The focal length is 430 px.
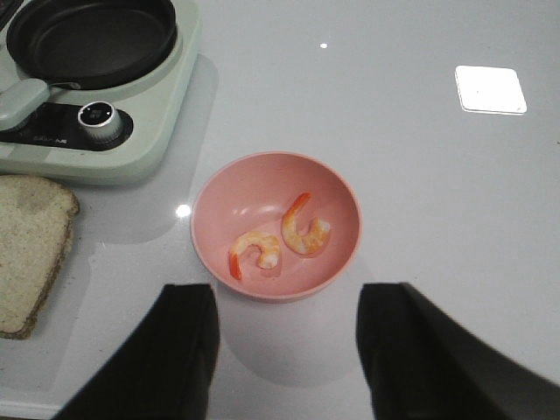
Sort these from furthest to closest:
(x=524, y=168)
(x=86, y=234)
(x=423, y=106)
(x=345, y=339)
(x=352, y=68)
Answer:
1. (x=352, y=68)
2. (x=423, y=106)
3. (x=524, y=168)
4. (x=86, y=234)
5. (x=345, y=339)

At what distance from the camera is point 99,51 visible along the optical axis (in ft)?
1.43

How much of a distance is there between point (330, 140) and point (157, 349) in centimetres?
38.1

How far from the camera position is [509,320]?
13.33 inches

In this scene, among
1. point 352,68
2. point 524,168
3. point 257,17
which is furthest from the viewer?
point 257,17

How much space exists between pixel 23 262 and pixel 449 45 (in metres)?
0.51

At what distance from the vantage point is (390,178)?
417 mm

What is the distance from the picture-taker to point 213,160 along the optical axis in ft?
1.41

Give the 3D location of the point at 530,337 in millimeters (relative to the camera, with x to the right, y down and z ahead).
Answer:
(189, 104, 331)

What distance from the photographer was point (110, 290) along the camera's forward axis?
0.36 metres

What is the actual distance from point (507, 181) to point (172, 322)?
405 mm

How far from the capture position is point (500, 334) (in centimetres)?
33.2

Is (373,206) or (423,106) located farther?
(423,106)

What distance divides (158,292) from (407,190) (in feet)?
0.80

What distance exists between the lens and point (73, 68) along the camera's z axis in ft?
1.37

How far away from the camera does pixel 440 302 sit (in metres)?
0.35

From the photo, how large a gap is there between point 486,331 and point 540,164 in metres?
0.19

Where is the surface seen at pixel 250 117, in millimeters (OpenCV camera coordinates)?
(-36, -90, 463)

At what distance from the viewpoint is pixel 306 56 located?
20.46 inches

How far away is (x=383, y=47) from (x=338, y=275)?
0.35 metres

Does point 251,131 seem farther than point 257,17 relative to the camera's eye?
No

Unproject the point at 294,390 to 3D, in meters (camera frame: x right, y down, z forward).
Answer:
(0.008, 0.137, 0.311)

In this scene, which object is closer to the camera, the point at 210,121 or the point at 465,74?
the point at 210,121
